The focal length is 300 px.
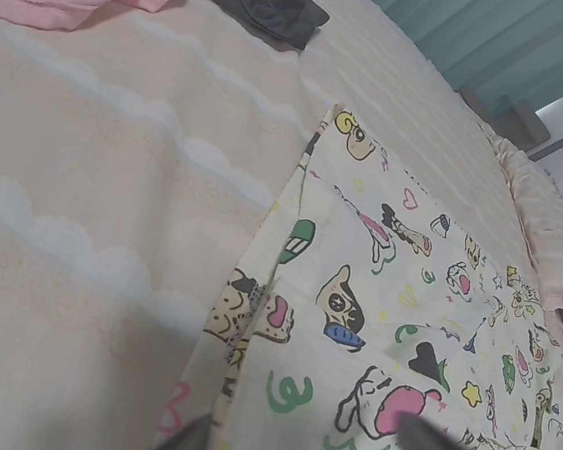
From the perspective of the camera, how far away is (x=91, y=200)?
11.0cm

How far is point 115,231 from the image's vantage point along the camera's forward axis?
11.0 cm

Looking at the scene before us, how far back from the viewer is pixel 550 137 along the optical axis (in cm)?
109.1

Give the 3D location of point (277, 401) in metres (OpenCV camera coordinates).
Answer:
(-0.002, 0.058, 0.087)

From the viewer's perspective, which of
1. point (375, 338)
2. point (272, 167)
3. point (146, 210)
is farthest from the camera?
point (272, 167)

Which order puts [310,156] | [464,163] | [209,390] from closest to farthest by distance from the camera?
[209,390] → [310,156] → [464,163]

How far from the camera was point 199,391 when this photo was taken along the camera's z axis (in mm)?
95

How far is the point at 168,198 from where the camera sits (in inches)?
5.10

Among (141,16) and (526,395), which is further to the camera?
(526,395)

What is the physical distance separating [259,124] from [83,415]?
176 millimetres

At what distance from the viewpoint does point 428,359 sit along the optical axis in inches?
5.64

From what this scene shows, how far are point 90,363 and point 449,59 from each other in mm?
1682

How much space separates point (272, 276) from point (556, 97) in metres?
1.902

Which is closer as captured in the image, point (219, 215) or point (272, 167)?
point (219, 215)

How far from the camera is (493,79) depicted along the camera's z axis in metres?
1.258

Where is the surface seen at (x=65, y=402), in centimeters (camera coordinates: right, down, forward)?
(-7.1, 5.3, 7.2)

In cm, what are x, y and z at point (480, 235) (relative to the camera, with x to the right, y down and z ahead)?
(28.8, 0.8, 37.7)

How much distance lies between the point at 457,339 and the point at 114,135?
236mm

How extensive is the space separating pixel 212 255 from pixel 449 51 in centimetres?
159.9

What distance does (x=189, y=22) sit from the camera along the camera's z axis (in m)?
0.206

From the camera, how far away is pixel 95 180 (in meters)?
0.114

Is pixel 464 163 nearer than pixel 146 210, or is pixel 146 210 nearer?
pixel 146 210

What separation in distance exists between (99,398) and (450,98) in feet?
3.435
